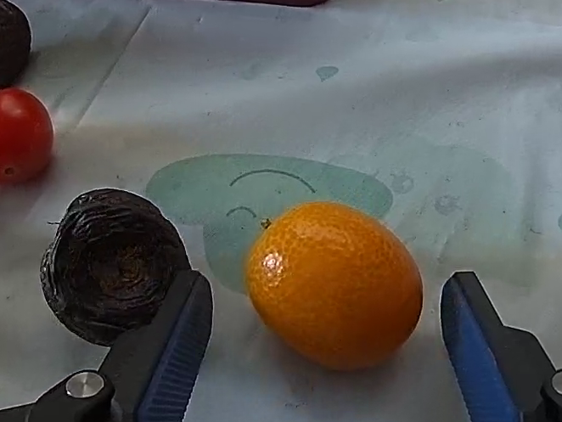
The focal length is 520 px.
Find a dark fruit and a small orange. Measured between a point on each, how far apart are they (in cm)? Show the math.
Dark fruit: at (113, 260), depth ≈ 11.4 cm
Small orange: at (334, 283), depth ≈ 10.6 cm
Offset in the image plane ≈ 5.2 cm
Depth offset = 11.4 - 10.6 = 0.8 cm
Distance = √(offset in the image plane² + depth offset²) = √(5.2² + 0.8²) = 5.3 cm
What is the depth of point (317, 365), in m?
0.122
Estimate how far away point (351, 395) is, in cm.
11.8
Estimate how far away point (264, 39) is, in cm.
19.0
